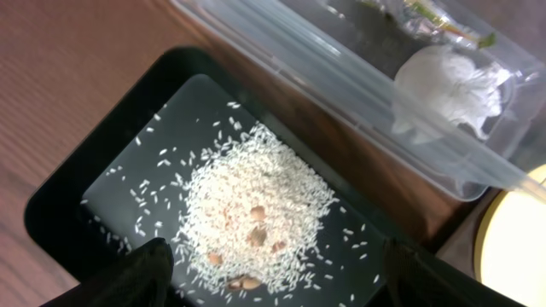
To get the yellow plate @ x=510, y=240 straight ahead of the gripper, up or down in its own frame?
You'd move down.

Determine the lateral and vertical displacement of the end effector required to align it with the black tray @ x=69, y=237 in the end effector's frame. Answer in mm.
The gripper should go 167 millimeters left and 87 millimeters down.

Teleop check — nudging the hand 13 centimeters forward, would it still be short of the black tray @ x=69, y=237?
no

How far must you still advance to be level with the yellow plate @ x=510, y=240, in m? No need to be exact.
0.11 meters along the approach axis.

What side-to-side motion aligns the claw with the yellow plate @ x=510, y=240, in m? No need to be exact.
It's 0.21 meters right.

